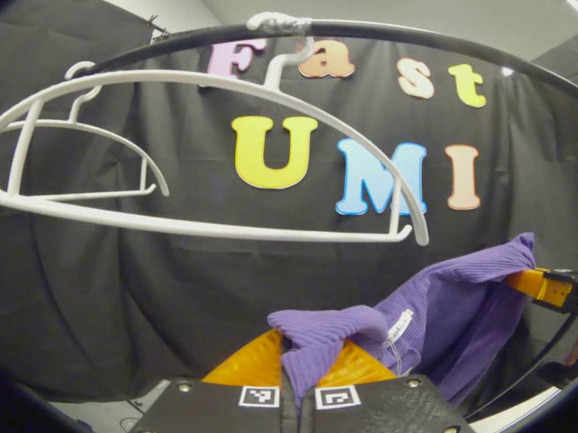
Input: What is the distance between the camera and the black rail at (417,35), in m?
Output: Estimated at 0.137 m.
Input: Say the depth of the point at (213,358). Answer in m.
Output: Close to 0.926 m.
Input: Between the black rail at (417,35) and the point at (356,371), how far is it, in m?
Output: About 0.267 m.
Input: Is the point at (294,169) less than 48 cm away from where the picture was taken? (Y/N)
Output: N
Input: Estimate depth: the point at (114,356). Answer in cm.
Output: Maybe 74.0 cm.
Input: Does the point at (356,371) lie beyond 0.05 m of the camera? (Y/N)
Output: Y
